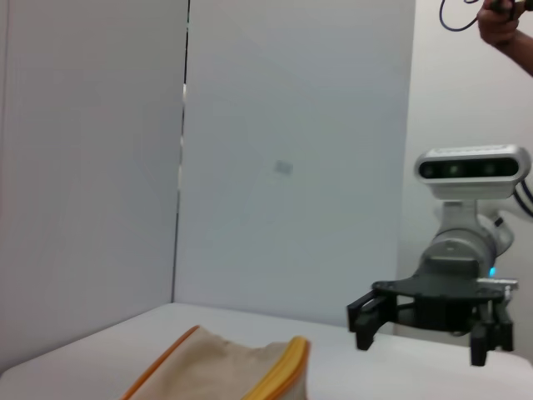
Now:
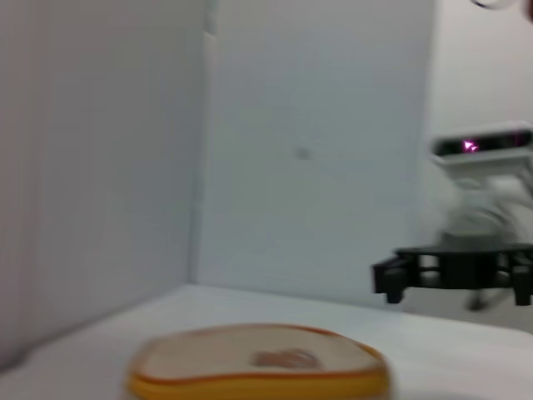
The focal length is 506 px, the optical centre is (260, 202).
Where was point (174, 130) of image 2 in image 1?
[156, 143]
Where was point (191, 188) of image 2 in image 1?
[173, 203]
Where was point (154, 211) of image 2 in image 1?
[134, 226]
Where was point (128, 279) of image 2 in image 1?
[106, 297]
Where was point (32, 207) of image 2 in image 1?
[3, 222]
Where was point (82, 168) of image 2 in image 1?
[57, 181]
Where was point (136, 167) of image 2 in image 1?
[116, 181]
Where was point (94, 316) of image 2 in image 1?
[69, 336]
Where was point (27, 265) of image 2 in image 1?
out of view
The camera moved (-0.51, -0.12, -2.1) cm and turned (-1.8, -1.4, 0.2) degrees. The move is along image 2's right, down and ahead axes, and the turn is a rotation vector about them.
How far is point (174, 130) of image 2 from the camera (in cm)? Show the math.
Same point in image 1: (156, 143)
Lens distortion: small
With the camera's turn undone = (156, 143) rotated by (1.8, 1.4, -0.2) degrees = (168, 127)
Shift in x = 168 - 174 = -6 px, too small to triangulate
Depth by eye ≈ 86.9 cm
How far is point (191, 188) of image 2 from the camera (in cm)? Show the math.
Same point in image 1: (173, 203)
Lens distortion: small
With the camera's turn undone = (173, 203) rotated by (1.8, 1.4, -0.2) degrees = (186, 187)
Shift in x = 186 - 191 = -5 px, too small to triangulate
Depth by eye ≈ 94.8 cm
